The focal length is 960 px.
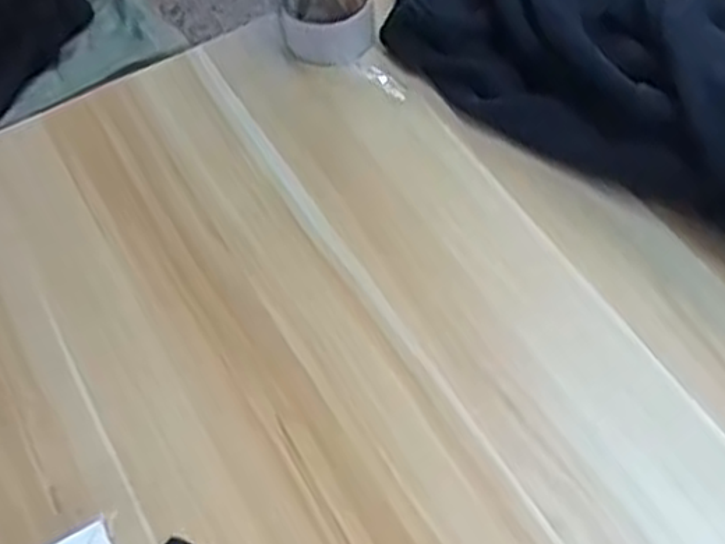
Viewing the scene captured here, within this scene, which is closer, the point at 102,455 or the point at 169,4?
the point at 102,455

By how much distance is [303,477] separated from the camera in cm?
64.3

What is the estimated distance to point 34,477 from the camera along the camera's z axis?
2.170 ft

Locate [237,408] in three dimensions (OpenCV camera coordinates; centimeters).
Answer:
(-8.9, 9.7, 69.0)

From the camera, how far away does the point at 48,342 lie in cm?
67.7

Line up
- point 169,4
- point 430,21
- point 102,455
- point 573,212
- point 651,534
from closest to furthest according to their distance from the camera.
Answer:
point 651,534 < point 102,455 < point 573,212 < point 430,21 < point 169,4

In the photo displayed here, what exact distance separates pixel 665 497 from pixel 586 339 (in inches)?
4.40

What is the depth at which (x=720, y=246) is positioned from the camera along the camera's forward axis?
0.69 metres

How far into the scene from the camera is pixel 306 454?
650 mm

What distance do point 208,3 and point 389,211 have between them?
4.777ft

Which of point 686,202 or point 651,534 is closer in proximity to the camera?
point 651,534

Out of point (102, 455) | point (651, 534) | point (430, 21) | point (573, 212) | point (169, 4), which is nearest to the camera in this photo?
point (651, 534)

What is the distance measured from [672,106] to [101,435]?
477 mm

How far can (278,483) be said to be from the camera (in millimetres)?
648

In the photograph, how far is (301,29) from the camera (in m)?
0.86

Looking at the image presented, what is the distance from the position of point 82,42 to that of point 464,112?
4.284 ft

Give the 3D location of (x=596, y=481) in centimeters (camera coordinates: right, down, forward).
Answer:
(14.9, 13.3, 60.7)

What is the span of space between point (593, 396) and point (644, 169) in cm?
20.2

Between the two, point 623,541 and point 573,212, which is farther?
point 573,212

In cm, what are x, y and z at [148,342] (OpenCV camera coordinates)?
(-16.1, 5.3, 72.8)

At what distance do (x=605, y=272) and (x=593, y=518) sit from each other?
0.685ft

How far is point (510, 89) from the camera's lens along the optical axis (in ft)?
2.59

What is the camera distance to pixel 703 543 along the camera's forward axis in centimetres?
57.6
